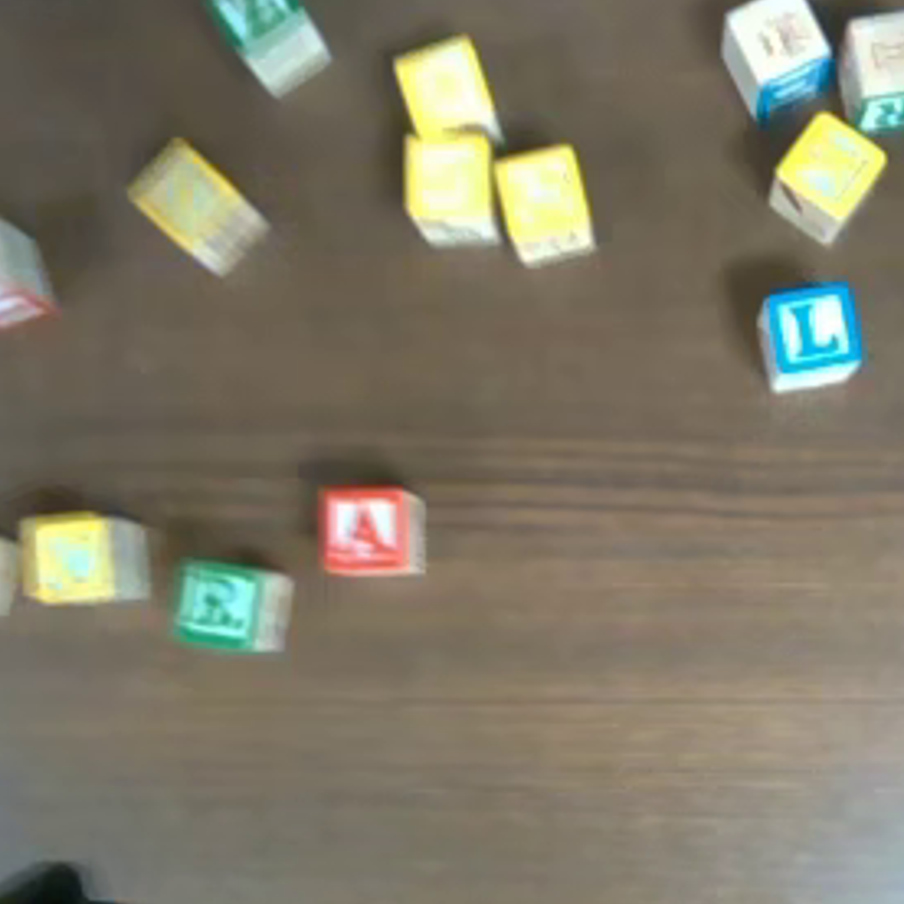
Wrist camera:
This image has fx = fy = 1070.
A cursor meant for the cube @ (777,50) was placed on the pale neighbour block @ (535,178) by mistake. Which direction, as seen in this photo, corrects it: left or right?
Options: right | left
right
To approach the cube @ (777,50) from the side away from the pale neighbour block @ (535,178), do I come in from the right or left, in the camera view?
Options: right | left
right
